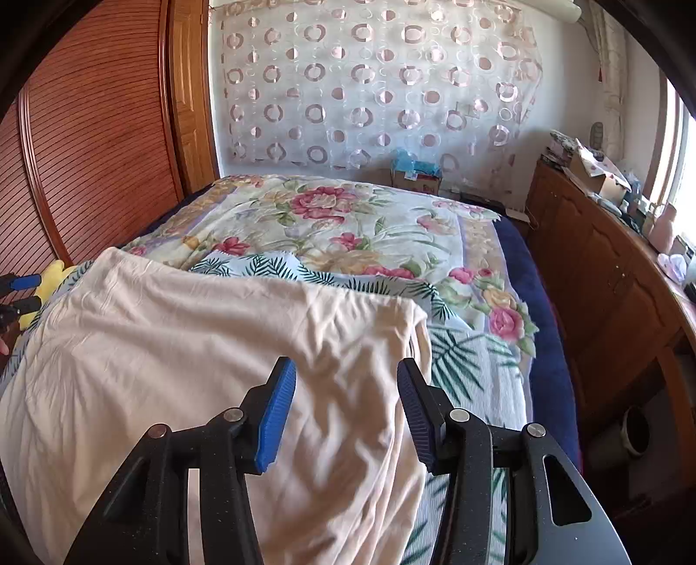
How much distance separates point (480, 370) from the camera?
0.740 ft

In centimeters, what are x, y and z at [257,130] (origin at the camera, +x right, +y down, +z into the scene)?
(-65.1, -122.0, 162.5)

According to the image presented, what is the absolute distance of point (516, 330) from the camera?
1.929ft

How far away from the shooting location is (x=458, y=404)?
202 millimetres

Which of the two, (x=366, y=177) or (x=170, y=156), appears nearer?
(x=170, y=156)

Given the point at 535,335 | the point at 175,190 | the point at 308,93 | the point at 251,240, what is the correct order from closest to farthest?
the point at 535,335 < the point at 251,240 < the point at 175,190 < the point at 308,93

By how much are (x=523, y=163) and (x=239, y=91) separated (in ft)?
6.720

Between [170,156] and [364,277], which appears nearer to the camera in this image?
[364,277]

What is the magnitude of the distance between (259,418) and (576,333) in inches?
54.07

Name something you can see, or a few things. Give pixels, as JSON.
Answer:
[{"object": "wooden cabinet", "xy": [608, 279]}, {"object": "wooden slatted door", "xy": [87, 151]}]

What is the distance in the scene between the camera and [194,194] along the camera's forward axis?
1.090 metres

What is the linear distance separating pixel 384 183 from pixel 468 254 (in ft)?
3.702

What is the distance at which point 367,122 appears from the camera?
1484 mm

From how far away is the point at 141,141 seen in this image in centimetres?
70.5

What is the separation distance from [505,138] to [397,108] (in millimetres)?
723

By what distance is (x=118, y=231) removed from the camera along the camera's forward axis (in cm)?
74.0

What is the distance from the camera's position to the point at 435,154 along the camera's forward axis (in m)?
1.513

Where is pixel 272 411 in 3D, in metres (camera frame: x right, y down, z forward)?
(-0.024, 0.038, 0.081)
